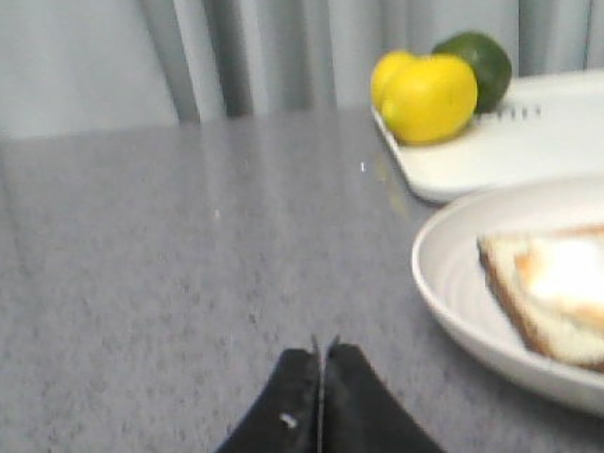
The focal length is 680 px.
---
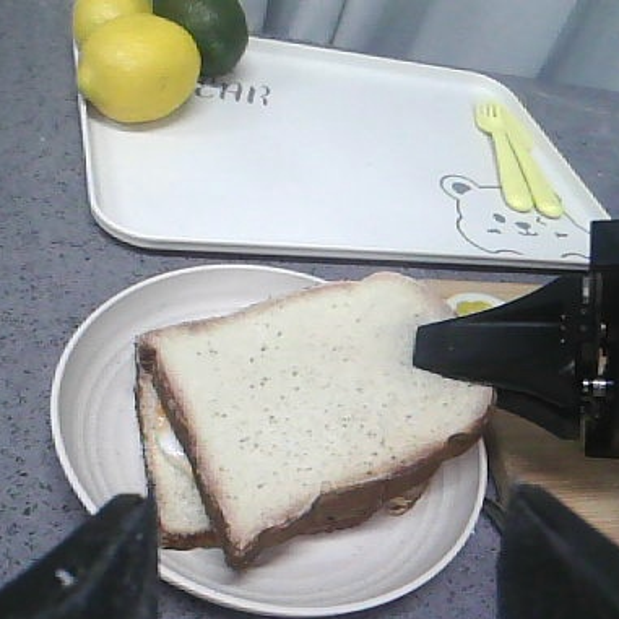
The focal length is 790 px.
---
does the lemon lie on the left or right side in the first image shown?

Right

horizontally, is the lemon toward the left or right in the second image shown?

Left

